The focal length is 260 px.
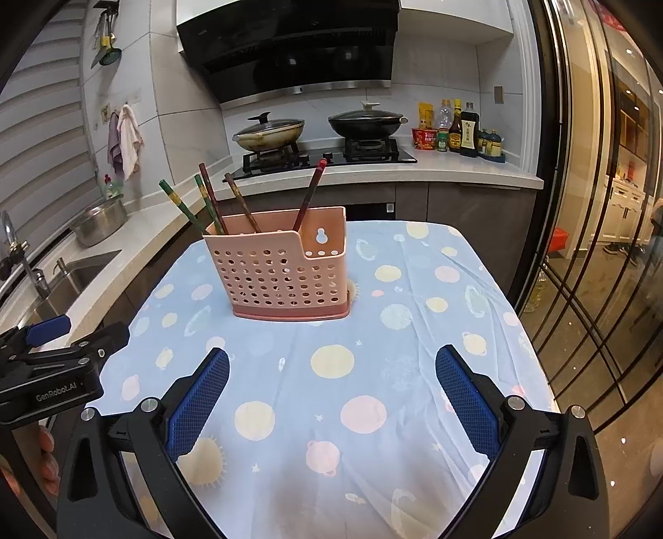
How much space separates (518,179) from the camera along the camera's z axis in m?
0.74

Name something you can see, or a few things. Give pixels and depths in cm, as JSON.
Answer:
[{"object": "light blue cloth", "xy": [373, 373], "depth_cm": 29.1}]

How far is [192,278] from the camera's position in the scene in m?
0.48

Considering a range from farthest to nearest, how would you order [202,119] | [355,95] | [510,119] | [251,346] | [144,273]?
[355,95] → [202,119] → [510,119] → [144,273] → [251,346]

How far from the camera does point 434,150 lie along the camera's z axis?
107.3 centimetres

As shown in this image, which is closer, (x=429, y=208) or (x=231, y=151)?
(x=429, y=208)

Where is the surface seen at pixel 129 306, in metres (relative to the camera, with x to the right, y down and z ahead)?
(-0.494, 0.066, 0.474)

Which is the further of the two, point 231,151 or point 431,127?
point 231,151

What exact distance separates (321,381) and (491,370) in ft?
0.71

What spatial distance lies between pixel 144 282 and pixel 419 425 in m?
0.67

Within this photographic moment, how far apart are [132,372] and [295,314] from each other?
0.953 ft

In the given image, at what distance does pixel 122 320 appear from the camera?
1.452 feet

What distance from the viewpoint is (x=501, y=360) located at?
0.28 metres

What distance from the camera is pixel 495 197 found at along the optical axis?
31.79 inches

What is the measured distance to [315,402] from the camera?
0.877 ft

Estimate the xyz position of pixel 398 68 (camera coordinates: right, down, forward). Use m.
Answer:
(0.338, -1.093, 0.970)

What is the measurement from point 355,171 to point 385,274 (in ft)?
1.62

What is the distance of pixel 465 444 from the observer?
0.661 feet
